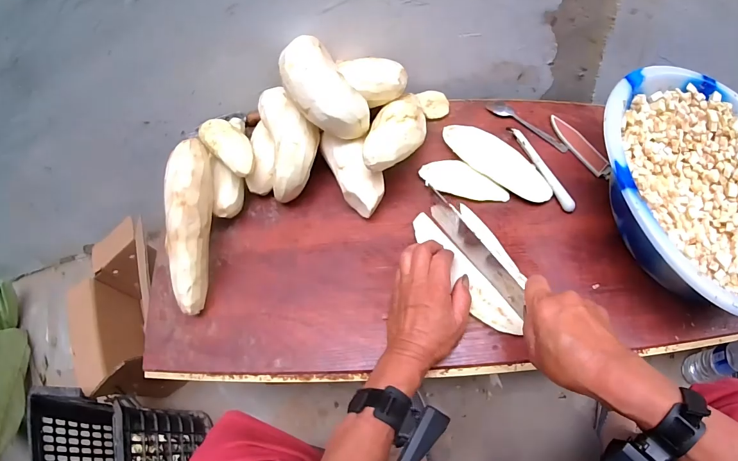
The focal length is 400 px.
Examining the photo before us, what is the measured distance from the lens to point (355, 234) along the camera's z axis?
0.510m

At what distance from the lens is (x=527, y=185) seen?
1.605 feet

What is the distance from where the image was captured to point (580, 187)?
18.84 inches

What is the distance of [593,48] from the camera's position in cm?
50.2

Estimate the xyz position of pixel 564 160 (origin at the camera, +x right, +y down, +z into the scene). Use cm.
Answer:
(27.0, -10.8, 50.4)

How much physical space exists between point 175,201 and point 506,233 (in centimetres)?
42.0

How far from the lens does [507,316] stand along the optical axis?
0.416 meters

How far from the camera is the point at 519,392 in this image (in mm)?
634

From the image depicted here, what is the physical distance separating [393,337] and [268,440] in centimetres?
17.5

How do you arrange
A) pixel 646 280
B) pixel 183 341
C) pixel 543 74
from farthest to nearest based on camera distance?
pixel 543 74
pixel 183 341
pixel 646 280

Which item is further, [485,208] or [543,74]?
[543,74]

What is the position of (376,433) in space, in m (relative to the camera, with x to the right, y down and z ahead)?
(0.001, 0.182, 0.325)

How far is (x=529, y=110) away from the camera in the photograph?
0.556m

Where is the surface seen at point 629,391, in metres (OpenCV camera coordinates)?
(0.189, 0.116, 0.225)

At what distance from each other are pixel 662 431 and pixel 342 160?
448 mm

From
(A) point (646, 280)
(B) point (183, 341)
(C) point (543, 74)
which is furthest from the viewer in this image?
(C) point (543, 74)

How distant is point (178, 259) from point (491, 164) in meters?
0.429

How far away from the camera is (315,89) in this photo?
43.6cm

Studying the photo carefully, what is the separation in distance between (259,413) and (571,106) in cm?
81.1

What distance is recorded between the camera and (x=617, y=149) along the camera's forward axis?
35.9 centimetres

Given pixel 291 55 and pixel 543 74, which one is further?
pixel 543 74

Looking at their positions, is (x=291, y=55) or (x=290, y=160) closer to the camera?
(x=291, y=55)

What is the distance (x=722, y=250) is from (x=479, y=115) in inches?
15.15
